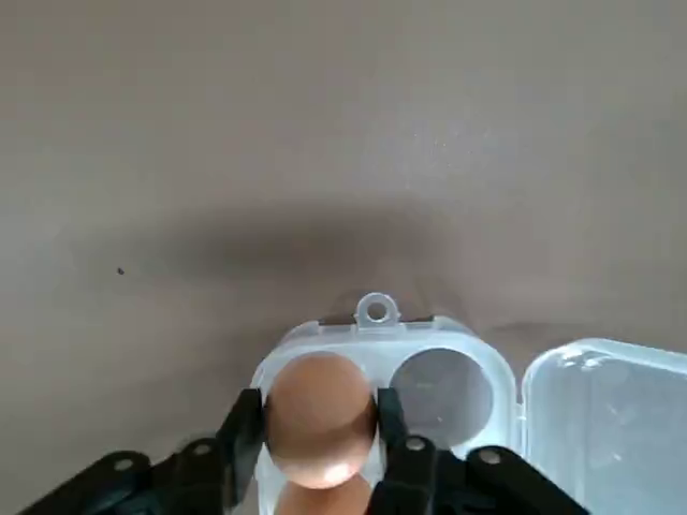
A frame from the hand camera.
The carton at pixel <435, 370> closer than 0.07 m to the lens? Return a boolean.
False
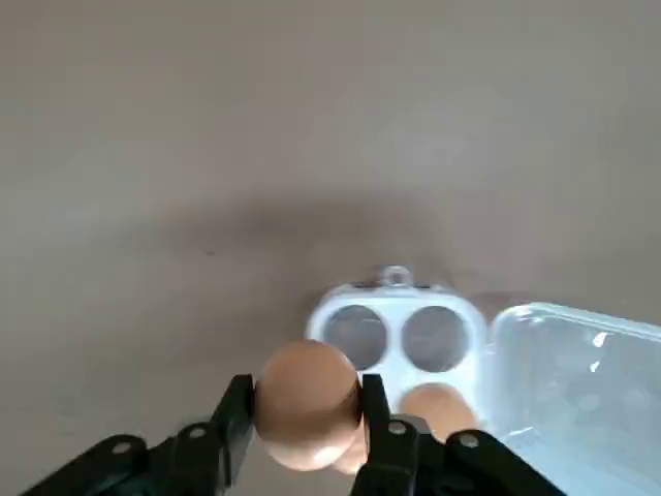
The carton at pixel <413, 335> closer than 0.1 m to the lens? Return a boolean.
False
